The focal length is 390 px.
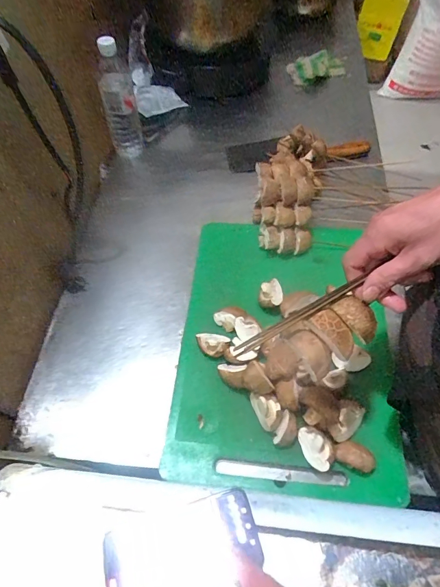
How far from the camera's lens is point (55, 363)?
0.634m

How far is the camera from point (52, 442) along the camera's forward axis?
577 millimetres

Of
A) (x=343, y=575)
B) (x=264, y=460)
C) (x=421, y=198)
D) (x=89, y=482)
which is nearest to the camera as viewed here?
(x=421, y=198)

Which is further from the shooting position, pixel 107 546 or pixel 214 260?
pixel 214 260

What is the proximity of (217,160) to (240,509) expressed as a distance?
0.729 meters

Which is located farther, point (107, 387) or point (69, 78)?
point (69, 78)

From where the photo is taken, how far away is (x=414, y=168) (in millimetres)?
2150

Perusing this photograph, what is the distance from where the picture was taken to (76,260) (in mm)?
730

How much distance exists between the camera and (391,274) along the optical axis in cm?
38.5

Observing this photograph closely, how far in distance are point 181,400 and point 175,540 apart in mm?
186

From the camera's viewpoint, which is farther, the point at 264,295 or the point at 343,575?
the point at 264,295

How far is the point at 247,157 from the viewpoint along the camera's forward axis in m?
0.884

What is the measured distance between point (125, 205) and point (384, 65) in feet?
6.445

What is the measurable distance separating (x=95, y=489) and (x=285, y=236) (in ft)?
1.567

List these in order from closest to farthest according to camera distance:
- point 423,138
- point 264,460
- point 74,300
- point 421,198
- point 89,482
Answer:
1. point 421,198
2. point 89,482
3. point 264,460
4. point 74,300
5. point 423,138

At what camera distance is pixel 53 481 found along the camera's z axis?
465mm

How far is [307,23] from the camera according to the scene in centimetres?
118.9

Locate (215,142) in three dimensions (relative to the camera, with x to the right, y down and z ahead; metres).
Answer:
(-0.011, -0.369, 0.957)

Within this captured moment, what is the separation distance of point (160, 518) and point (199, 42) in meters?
0.951

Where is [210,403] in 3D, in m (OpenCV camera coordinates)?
(-0.014, 0.162, 0.575)

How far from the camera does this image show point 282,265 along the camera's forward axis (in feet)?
2.322

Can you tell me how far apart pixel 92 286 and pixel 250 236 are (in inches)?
11.97

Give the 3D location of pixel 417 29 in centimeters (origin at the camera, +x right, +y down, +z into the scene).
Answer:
(95.7, -128.4, 189.5)
